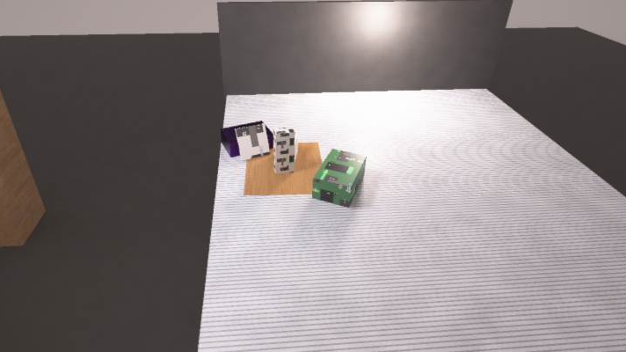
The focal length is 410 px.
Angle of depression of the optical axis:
35 deg
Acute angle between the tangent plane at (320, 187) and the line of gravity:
0 deg
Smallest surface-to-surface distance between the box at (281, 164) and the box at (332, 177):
3.2 in
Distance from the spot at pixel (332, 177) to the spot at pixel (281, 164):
6.3 in
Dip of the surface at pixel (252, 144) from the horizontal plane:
62 deg
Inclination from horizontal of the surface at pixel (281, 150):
90 deg
